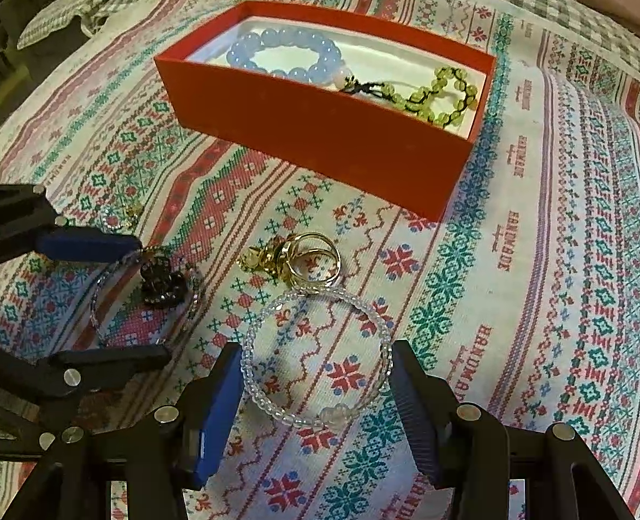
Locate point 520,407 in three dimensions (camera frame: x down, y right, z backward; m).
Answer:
(0.064, 0.088, -0.117)

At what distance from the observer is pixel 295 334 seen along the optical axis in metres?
0.141

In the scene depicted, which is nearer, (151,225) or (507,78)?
(151,225)

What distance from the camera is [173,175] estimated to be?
7.05 inches

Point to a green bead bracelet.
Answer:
(447,95)

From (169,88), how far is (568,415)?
0.277 meters

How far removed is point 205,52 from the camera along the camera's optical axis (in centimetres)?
17.6

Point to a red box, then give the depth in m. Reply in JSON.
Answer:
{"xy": [332, 135], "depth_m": 0.147}

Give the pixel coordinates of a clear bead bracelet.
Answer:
[310,416]

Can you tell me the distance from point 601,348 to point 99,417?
24.9 cm

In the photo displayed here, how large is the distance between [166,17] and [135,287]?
0.400 metres

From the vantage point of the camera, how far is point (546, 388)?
118 millimetres

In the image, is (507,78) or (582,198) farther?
(507,78)

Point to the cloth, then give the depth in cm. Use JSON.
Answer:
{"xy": [589, 261], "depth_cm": 14.2}

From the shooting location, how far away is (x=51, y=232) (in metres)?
0.123

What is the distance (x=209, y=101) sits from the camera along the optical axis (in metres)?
0.164

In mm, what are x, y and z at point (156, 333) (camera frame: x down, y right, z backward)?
(35, -77, -142)

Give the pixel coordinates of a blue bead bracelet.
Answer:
(283,48)

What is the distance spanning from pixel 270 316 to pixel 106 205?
5.01 inches

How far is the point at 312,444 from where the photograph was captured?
119mm

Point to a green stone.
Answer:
(425, 111)

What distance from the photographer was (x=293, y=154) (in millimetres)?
172

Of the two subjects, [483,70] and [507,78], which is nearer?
[483,70]
